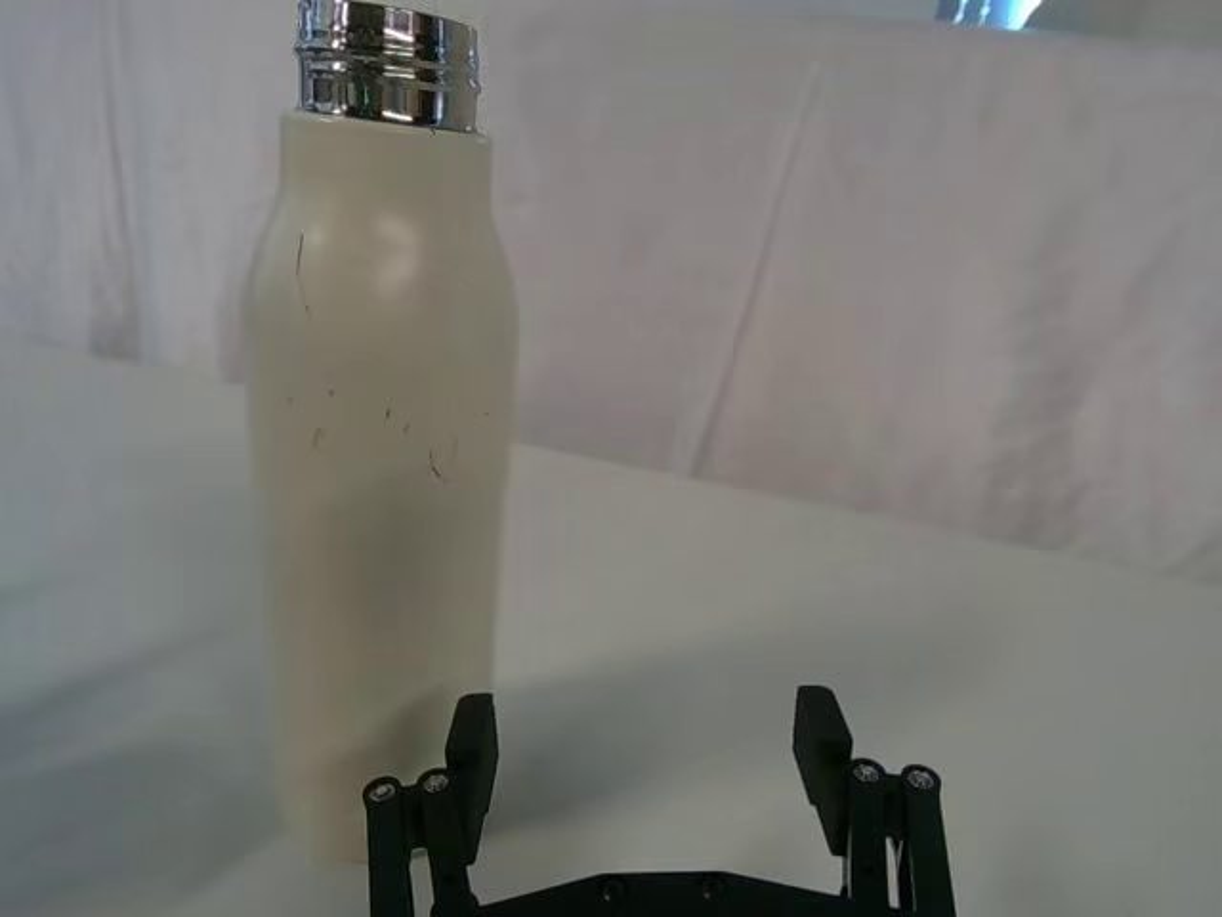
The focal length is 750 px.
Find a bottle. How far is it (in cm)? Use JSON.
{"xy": [379, 295], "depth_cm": 15.8}
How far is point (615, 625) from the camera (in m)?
0.357
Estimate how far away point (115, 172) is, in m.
0.621
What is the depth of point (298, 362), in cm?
16.1
